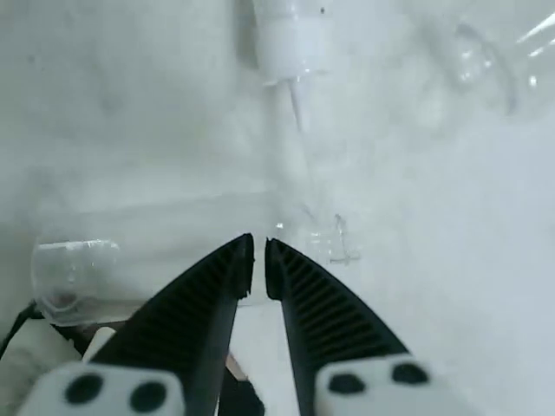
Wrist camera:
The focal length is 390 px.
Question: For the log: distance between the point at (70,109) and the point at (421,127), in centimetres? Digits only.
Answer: 13.5

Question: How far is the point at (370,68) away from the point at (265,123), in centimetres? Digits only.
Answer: 4.4

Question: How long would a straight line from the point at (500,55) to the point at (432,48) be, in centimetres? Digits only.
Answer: 2.5

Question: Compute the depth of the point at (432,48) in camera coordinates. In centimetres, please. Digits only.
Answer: 14.1

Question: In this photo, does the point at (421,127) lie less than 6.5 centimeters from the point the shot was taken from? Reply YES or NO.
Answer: NO.

